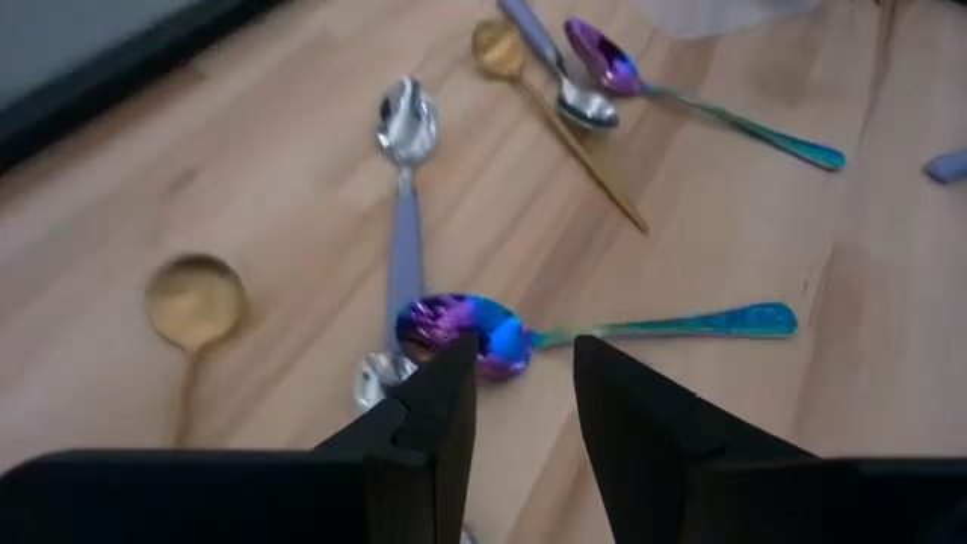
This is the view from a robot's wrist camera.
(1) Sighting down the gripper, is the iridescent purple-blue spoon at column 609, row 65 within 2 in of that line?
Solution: No
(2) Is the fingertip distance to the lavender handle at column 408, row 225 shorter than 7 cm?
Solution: No
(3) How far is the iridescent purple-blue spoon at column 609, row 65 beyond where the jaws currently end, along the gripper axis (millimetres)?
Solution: 244 mm
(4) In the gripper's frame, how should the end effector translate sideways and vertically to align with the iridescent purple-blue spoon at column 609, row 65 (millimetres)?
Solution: 68 mm right and 76 mm up
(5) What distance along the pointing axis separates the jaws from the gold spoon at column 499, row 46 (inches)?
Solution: 9.9 in
